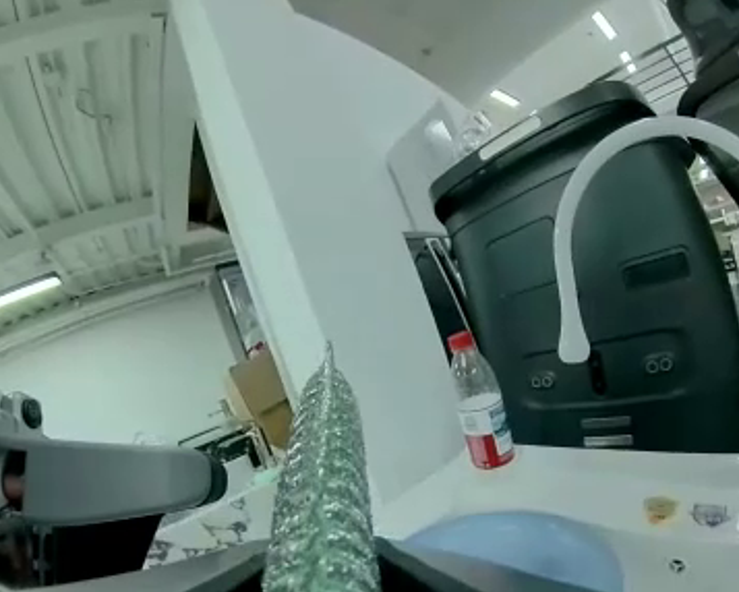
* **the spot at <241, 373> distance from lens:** 1.4 meters
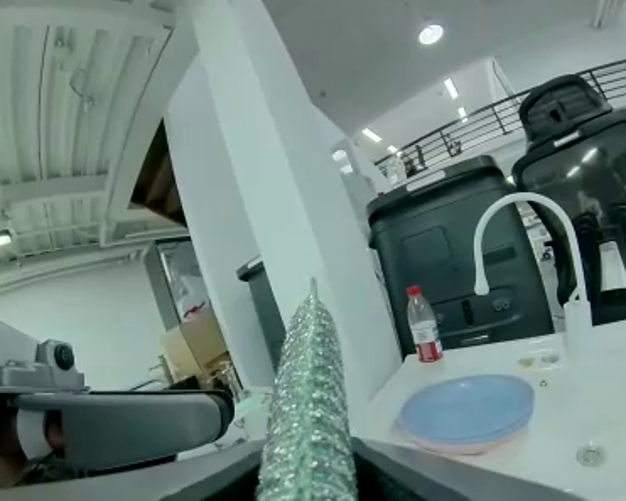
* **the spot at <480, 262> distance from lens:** 0.5 meters
